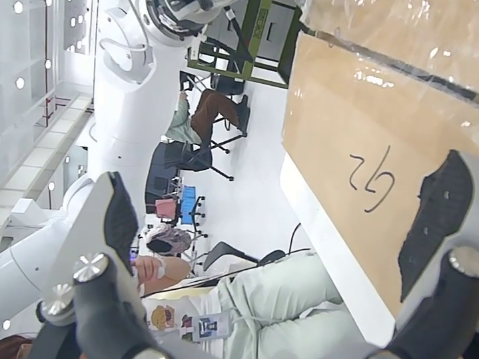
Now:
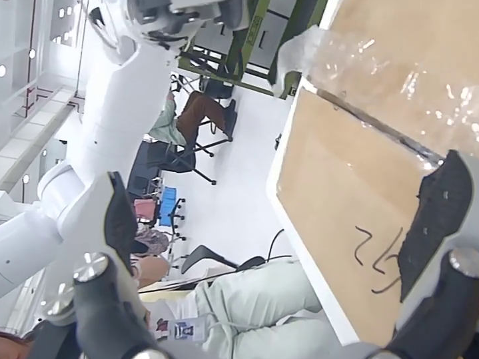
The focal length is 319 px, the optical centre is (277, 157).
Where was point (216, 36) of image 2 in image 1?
[224, 32]
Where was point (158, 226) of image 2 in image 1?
[180, 225]
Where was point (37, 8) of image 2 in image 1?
[49, 19]
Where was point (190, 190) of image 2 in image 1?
[209, 188]
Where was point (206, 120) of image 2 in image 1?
[219, 117]
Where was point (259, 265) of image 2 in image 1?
[279, 259]
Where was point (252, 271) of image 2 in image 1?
[272, 265]
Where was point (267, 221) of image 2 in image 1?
[285, 214]
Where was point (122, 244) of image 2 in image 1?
on the gripper
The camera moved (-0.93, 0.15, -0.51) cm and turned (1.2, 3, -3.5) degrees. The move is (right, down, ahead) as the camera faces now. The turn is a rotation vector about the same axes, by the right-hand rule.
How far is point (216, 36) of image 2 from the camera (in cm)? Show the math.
Match in image 1: (224, 32)
Lens distortion: small
With the camera's turn undone = (224, 32) rotated by (-1.2, -3, 3.5) degrees = (215, 35)
Disparity in x = 215 - 216 = -1 px, too small to triangulate
Depth ~ 183.1 cm
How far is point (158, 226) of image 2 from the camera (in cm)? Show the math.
Match in image 1: (180, 225)
Lens distortion: small
With the camera's turn undone = (180, 225) rotated by (-1.2, -3, 3.5) degrees = (157, 227)
Disparity in x = 157 - 158 = -1 px, too small to triangulate
Depth ~ 391.3 cm
